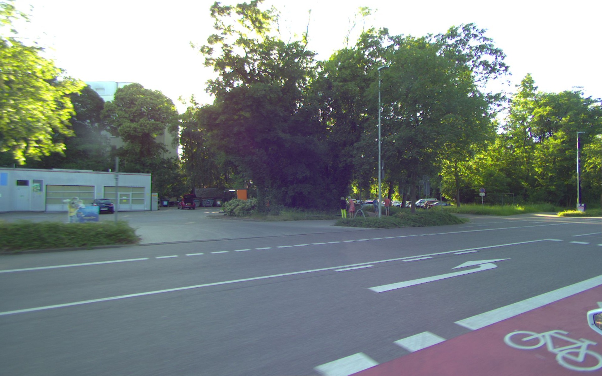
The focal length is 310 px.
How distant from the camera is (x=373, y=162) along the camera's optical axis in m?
21.3

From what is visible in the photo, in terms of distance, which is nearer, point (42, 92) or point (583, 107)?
point (42, 92)

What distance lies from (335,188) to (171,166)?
1376 inches

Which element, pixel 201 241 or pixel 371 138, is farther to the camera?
pixel 371 138

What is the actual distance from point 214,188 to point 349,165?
1509 inches

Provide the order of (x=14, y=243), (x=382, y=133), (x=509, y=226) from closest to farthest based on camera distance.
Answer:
(x=14, y=243), (x=509, y=226), (x=382, y=133)

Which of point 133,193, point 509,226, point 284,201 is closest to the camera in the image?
point 509,226

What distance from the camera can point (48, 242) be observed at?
30.8ft

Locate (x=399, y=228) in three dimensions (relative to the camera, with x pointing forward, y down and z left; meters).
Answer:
(14.55, 1.74, -4.53)

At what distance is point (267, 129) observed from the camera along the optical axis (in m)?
21.8

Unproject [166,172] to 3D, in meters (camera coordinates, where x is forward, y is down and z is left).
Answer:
(50.82, -2.81, 22.47)

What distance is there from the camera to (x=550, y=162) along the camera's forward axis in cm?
4582

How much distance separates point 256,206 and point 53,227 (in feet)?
46.2

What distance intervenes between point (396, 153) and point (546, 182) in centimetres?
4242

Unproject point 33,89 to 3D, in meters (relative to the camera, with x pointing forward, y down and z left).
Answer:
(9.32, -2.93, 8.16)

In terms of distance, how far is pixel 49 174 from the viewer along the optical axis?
102 ft

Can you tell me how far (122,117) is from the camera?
45495 mm

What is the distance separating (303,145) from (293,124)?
2417mm

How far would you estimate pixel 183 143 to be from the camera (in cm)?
5074

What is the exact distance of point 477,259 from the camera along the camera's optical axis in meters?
7.19

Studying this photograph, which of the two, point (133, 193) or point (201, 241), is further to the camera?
point (133, 193)

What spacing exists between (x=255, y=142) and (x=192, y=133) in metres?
30.6

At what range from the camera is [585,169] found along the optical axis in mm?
35194
